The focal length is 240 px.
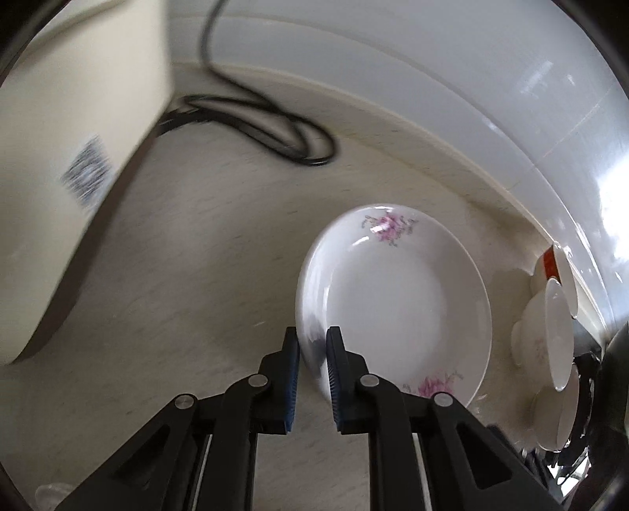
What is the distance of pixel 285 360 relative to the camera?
89mm

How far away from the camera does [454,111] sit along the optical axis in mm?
158

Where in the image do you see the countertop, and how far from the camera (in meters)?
[197, 256], 0.137 meters

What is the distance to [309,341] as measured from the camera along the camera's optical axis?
11.2cm

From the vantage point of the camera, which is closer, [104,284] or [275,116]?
[104,284]

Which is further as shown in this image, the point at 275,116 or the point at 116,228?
the point at 275,116

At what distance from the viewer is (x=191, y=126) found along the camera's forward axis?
17.1 cm

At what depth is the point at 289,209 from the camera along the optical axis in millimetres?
165

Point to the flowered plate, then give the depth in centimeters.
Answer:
(397, 303), 14.7 centimeters

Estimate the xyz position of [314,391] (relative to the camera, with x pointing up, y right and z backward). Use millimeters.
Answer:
(-72, 1, -128)

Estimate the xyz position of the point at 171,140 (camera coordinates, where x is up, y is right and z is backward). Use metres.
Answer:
(0.110, -0.121, -0.161)

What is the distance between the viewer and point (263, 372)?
8.4 centimetres

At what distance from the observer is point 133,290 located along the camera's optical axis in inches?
4.62

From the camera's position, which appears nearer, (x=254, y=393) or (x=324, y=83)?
(x=254, y=393)

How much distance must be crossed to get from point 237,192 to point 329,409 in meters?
0.155

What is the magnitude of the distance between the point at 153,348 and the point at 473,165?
1.043ft

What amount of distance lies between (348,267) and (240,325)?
72mm

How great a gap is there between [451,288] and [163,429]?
0.611ft

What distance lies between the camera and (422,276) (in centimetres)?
15.8
